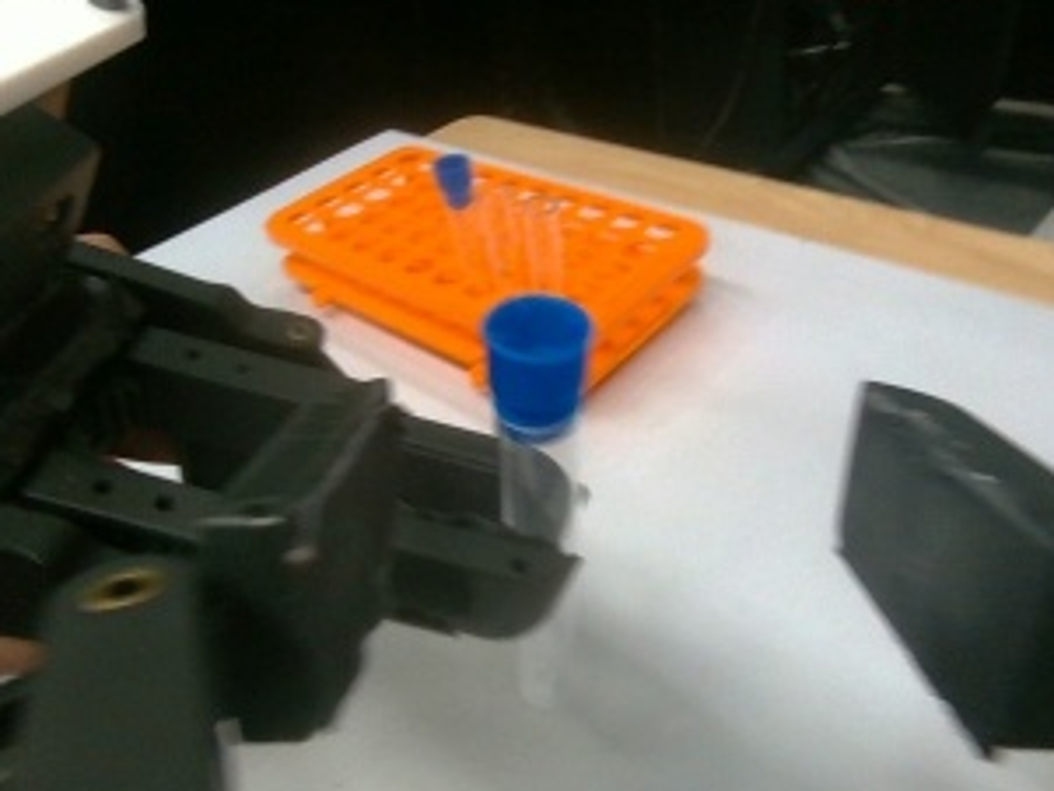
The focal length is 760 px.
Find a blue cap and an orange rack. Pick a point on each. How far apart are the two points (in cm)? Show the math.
Blue cap: pixel (537, 327), depth ≈ 11.7 cm
Orange rack: pixel (383, 260), depth ≈ 40.7 cm
Gap in the image plane ≈ 10.5 cm
Depth gap = 40.7 - 11.7 = 29.0 cm
Distance = sqrt(gap in the image plane^2 + depth gap^2) = sqrt(10.5^2 + 29.0^2) = 30.8 cm
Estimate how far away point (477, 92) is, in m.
1.676
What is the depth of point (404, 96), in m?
1.471
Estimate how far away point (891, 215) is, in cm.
50.1
